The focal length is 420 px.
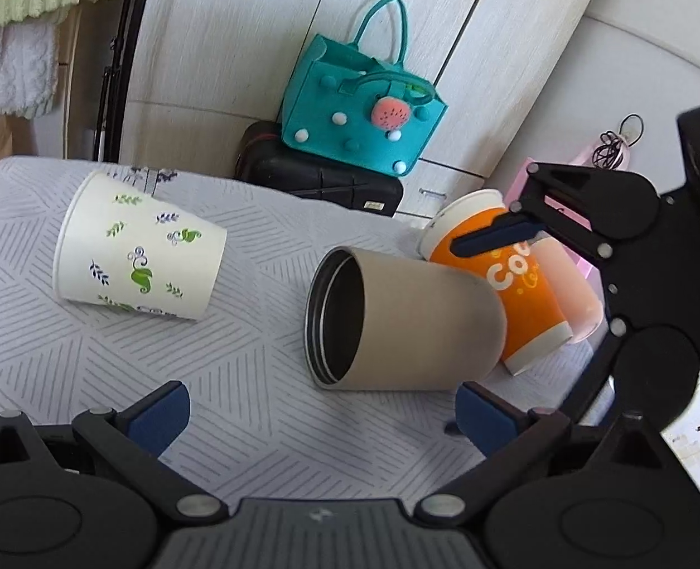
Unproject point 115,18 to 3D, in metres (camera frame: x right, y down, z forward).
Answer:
(-0.585, -0.692, 0.780)

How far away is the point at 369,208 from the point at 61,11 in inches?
28.53

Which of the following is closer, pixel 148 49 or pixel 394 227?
pixel 394 227

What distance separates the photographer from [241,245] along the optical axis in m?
0.282

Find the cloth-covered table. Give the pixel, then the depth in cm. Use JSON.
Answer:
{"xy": [6, 345], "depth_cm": 15.4}

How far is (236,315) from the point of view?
0.776 feet

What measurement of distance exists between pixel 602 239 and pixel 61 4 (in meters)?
0.672

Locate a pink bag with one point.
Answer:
(520, 182)

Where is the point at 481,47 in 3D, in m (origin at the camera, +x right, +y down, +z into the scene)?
(0.341, -0.596, 0.892)

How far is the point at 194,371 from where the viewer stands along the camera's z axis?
20.0cm

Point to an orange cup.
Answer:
[508,289]

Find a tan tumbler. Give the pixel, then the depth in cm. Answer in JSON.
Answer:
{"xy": [402, 323], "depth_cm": 20.0}

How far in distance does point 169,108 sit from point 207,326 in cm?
76.4

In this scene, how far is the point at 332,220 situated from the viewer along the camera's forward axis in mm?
355

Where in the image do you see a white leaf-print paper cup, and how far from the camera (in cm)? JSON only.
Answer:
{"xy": [134, 256], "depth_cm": 17.2}

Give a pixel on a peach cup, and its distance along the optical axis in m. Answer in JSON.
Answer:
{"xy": [569, 289], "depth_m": 0.362}

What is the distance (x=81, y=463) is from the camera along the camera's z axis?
0.071 m

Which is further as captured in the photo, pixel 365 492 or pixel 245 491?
pixel 365 492

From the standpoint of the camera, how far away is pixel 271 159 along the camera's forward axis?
767 mm

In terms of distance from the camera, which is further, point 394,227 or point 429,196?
point 429,196

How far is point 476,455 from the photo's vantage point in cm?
23.6

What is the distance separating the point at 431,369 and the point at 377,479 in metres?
0.065

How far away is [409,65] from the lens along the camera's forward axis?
0.888 meters
